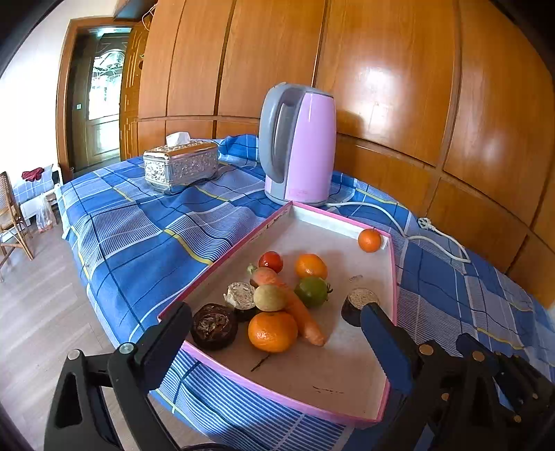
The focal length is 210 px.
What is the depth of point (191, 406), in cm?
12.7
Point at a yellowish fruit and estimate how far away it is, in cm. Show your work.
Pixel: (268, 298)
Edge pixels: (253, 298), (285, 298)
Span in the image = 285 - 253 = 32 px
Real span ≈ 2.7 cm
Depth = focal length × real span / span in the image = 210 × 2.7 / 32 = 17.7 cm
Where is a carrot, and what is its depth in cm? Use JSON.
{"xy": [298, 308], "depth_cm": 18.2}
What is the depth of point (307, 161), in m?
0.376
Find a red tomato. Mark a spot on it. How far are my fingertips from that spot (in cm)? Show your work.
Where the fingertips would meet: pixel (275, 297), depth ≈ 13.1 cm
Red tomato: pixel (271, 261), depth ≈ 23.7 cm
Ahead = object depth - fingertip depth = 23.7 - 13.1 = 10.6 cm
Right of the fingertips ≈ -0.5 cm
Down from the fingertips ≈ -1.3 cm
Straight-line distance = √(ahead² + right² + down²) = √(10.6² + (-0.5)² + (-1.3)²) = 10.7 cm
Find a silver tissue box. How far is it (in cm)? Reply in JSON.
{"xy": [180, 166], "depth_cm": 42.0}
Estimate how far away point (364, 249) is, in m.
0.312
